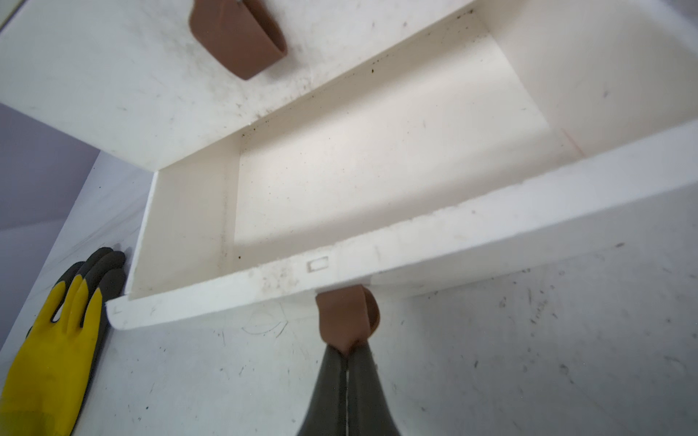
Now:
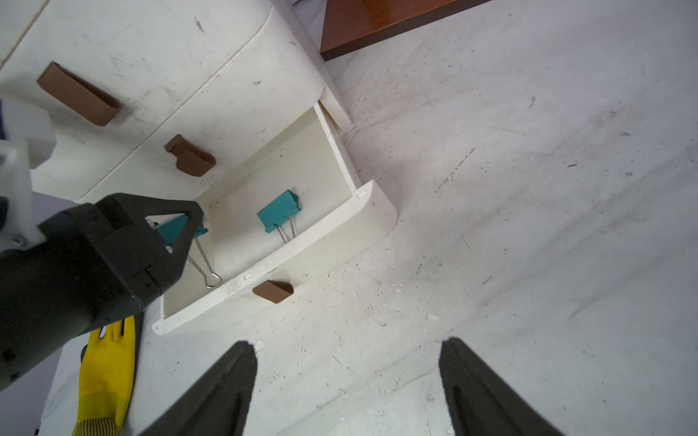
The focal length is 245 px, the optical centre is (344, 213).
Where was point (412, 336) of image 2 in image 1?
out of view
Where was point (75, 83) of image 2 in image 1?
out of view
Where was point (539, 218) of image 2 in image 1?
out of view
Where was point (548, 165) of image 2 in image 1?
out of view
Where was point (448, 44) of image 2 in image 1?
out of view
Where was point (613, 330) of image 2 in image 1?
out of view
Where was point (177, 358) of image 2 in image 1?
[149, 398]
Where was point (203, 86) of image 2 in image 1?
out of view
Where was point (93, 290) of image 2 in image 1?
out of view
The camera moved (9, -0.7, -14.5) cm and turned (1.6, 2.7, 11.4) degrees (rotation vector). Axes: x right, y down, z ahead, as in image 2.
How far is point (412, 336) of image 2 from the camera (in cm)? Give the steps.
In image 1: out of view, so can't triangulate
Depth by eye ≈ 21.5 cm
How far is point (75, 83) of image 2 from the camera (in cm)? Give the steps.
In image 1: out of view, so can't triangulate
Depth by eye ≈ 15.6 cm
